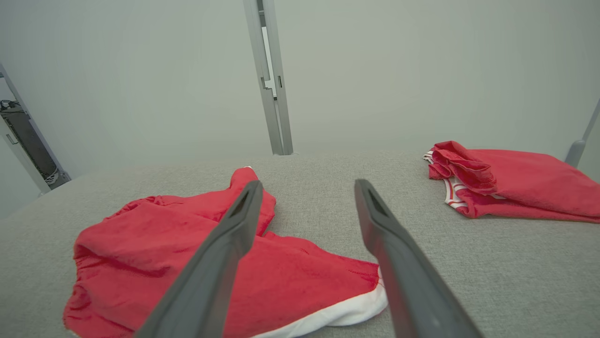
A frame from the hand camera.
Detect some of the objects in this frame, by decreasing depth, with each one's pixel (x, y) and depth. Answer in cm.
1. folded red garment: [478, 183]; 27.5 cm
2. folded red garment: [126, 262]; 19.7 cm

